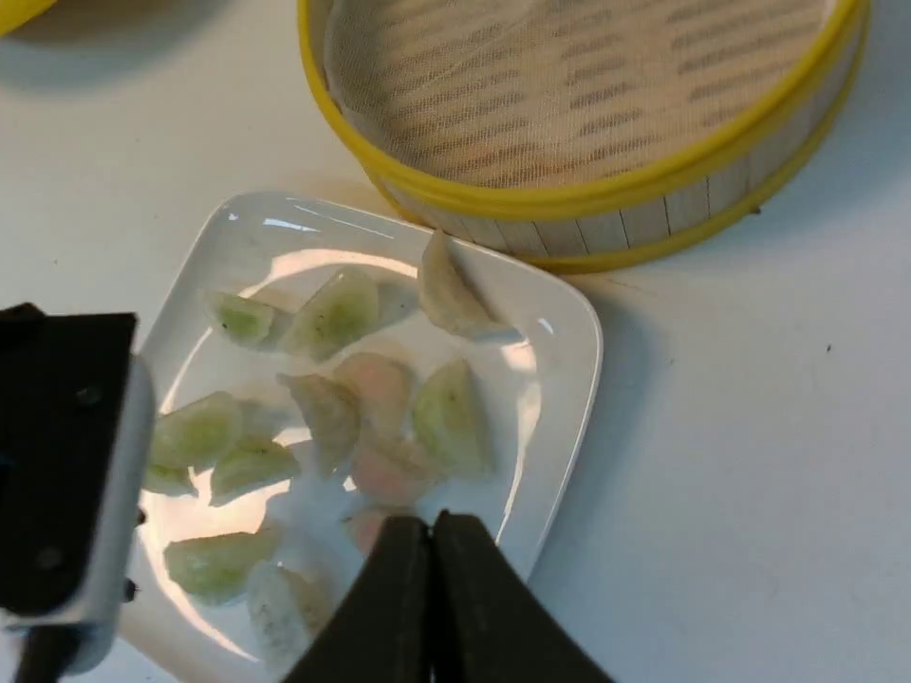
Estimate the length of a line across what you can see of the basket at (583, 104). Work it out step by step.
Actual size ≈ 21.5 cm
Edges: (338, 137), (825, 137)
Apparent size = 825 - 338 = 487 px
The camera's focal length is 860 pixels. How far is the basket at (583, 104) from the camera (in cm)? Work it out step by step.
Depth = focal length × actual size / apparent size = 860 × 21.5 / 487 = 38.0 cm
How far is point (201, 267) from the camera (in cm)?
46.4
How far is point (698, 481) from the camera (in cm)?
36.4
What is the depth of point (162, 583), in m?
0.427
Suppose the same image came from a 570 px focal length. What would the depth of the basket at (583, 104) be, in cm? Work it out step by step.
Depth = focal length × actual size / apparent size = 570 × 21.5 / 487 = 25.2 cm
